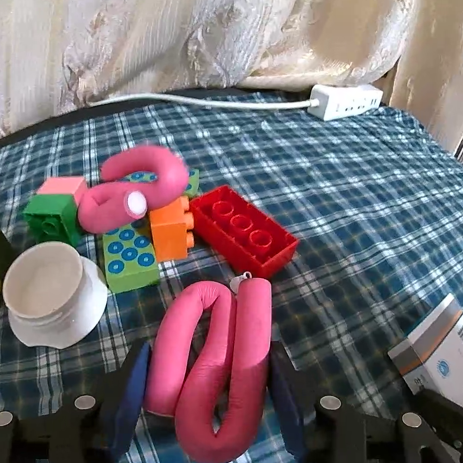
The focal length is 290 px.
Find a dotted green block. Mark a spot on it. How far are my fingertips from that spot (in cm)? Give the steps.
Where the fingertips would meet: at (205, 347), depth: about 13.1 cm
Dotted green block: at (131, 266), depth: about 15.3 cm
Forward = object depth - fingertip depth = 15.3 - 13.1 = 2.2 cm
Right of the fingertips: about -4.1 cm
Down from the fingertips: about -3.8 cm
Distance = sqrt(forward^2 + right^2 + down^2) = sqrt(2.2^2 + (-4.1)^2 + (-3.8)^2) = 6.0 cm
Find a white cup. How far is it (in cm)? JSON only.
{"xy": [55, 293], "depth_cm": 13.1}
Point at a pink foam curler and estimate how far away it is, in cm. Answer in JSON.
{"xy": [110, 204], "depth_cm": 13.7}
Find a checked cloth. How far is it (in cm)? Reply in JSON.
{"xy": [395, 228], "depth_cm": 20.2}
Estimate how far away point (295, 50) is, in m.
0.319
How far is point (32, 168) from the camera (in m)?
0.238
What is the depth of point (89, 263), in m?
0.162
